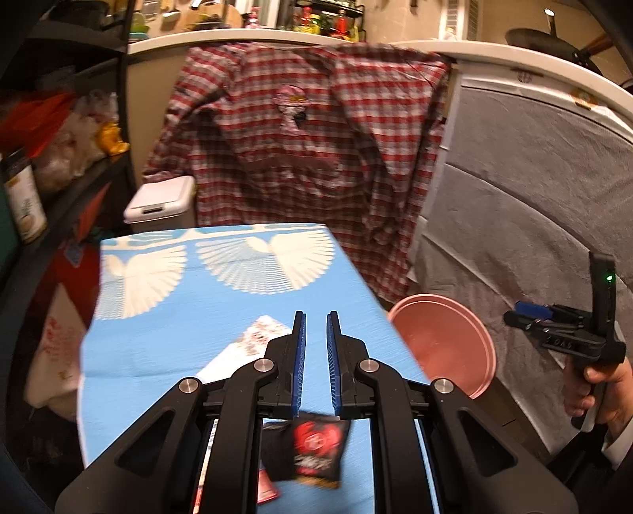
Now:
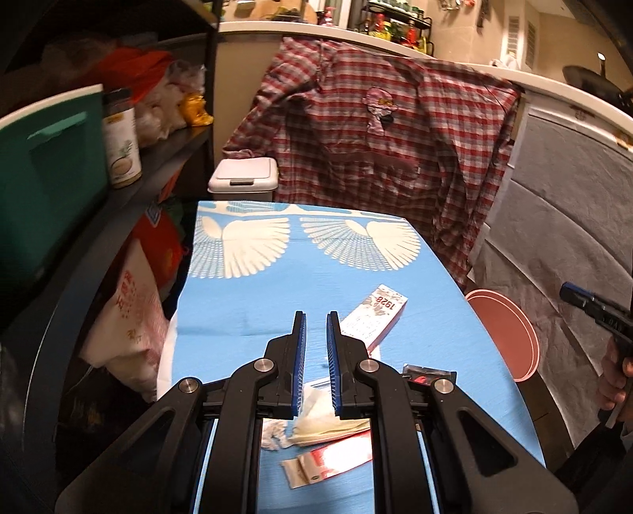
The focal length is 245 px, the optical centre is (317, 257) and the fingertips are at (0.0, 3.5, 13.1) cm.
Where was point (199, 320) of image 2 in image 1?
[99, 363]
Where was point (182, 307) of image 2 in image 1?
[88, 350]
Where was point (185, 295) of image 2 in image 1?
[90, 338]
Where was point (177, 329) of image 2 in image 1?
[84, 372]
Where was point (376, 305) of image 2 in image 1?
[248, 343]
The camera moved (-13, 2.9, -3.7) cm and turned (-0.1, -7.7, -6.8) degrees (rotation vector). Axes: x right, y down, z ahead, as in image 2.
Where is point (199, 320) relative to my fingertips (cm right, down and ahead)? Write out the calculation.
In image 1: (99, 363)
Lens distortion: too large to triangulate
Depth by eye ≈ 28.2 cm
Right of the camera ≈ -15.2 cm
Down from the camera ≈ 8.1 cm
From the fingertips = (right, down, depth) - fingertips = (-15.2, 8.1, 28.2) - (0.0, 3.5, 13.1) = (-15.2, 4.6, 15.1) cm
Between the fingers? no
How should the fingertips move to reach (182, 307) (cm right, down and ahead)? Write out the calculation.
In image 1: (88, 350)
Lens distortion: too large to triangulate
Depth by eye ≈ 28.6 cm
Right of the camera ≈ -17.9 cm
Down from the camera ≈ 6.6 cm
From the fingertips = (right, down, depth) - fingertips = (-17.9, 6.6, 28.6) - (0.0, 3.5, 13.1) = (-17.9, 3.1, 15.5) cm
Between the fingers? no
